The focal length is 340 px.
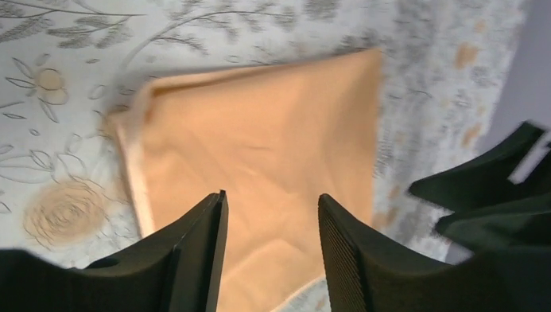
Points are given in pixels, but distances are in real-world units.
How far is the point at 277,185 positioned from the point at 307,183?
3.9 centimetres

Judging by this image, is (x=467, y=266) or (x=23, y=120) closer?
(x=467, y=266)

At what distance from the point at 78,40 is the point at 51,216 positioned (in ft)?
0.301

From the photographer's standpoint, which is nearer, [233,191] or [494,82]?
[233,191]

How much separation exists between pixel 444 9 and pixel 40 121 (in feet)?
1.371

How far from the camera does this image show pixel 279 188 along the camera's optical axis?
11.58 inches

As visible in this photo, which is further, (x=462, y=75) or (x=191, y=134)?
(x=462, y=75)

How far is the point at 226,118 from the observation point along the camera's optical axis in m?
0.229

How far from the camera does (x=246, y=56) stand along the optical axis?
0.755 feet

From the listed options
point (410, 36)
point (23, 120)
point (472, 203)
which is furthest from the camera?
point (410, 36)

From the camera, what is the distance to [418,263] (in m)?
0.071

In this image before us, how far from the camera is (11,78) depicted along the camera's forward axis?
0.149m

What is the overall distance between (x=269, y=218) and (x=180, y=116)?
0.428 ft

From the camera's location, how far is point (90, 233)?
0.196m

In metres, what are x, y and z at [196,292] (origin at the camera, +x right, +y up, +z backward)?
(-0.022, -0.038, -0.096)

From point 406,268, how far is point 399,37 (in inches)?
13.19

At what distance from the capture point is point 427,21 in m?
0.378

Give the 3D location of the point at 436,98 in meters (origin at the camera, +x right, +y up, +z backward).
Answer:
(0.216, 0.077, -0.458)

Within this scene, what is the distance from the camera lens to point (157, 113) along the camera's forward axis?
19.9cm

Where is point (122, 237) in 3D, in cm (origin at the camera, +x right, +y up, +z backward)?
(-9.4, -5.0, -21.0)

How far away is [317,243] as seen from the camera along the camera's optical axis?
36.6 cm

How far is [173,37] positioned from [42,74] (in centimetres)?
6.8

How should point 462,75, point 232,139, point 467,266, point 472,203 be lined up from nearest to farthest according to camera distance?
point 467,266
point 232,139
point 472,203
point 462,75
